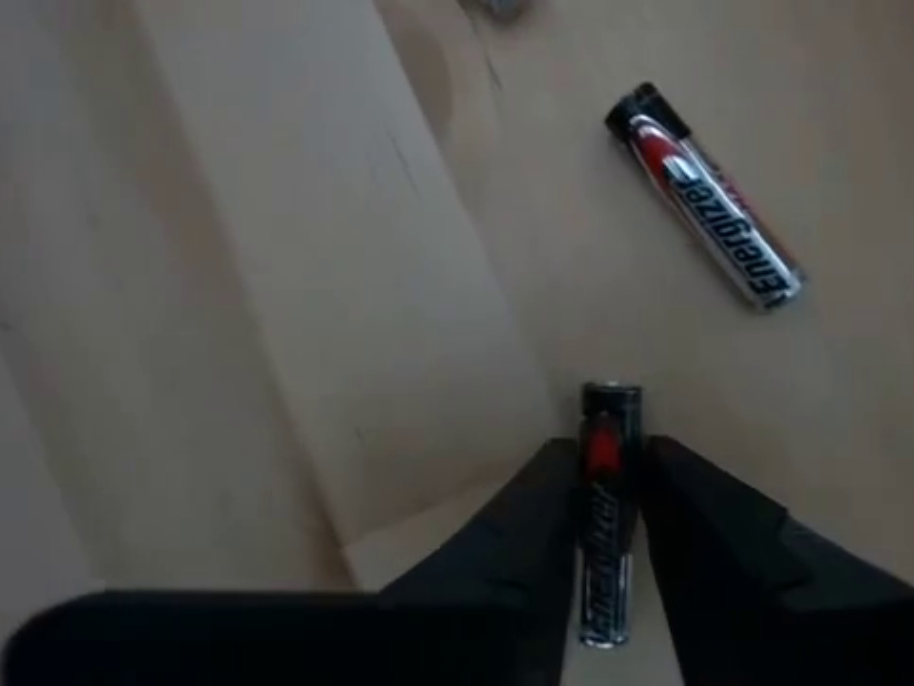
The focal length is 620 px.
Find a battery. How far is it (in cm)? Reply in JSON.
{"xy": [646, 124], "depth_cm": 9.4}
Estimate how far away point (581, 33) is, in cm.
9.9
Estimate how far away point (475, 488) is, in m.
0.103
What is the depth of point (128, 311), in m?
0.106
